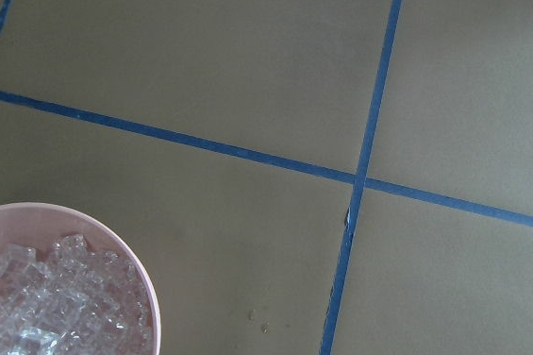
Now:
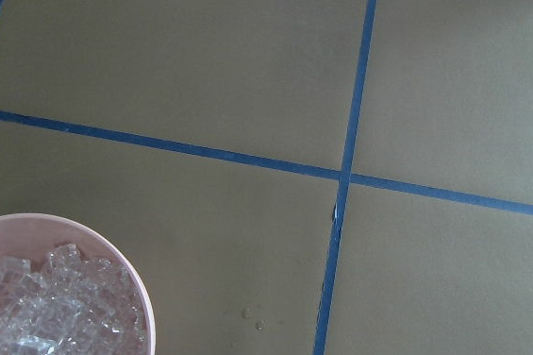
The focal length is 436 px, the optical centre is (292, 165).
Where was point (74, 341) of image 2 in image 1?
[77, 335]
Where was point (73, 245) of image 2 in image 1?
[80, 237]
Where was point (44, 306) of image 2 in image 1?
[48, 297]
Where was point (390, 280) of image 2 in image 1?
[400, 289]
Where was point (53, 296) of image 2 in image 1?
[57, 288]
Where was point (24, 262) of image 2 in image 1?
[29, 250]
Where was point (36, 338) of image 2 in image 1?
[39, 330]
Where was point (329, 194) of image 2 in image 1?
[343, 198]
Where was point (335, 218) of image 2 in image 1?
[347, 223]
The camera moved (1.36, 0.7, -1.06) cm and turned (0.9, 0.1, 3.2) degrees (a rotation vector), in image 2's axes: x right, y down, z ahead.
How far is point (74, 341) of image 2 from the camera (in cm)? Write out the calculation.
In image 1: (77, 335)
Lens distortion: small
Corrected for the turn = (77, 335) rotated by (-0.9, -0.1, -3.2) degrees = (85, 355)
Shift in y = 355 − 341 = 14 px
Pixels from centre = 355 − 165 = 190 px
Depth = (focal length × move down − pixels from centre × move ahead) / shift = (436 × 0.7 − 190 × (-1.06)) / 14 = (305.2 − (-201.4)) / 14 = 506.6 / 14 = 36.2 cm
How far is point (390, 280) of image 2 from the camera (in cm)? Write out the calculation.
In image 1: (400, 289)
Lens distortion: small
Corrected for the turn = (400, 289) rotated by (-0.9, -0.1, -3.2) degrees = (407, 290)
Shift in x = 407 − 390 = 17 px
Pixels from centre = 407 − 292 = 115 px
Depth = (focal length × move right − pixels from centre × move ahead) / shift = (436 × 1.36 − 115 × (-1.06)) / 17 = (592.96 − (-121.9)) / 17 = 714.86 / 17 = 42.1 cm
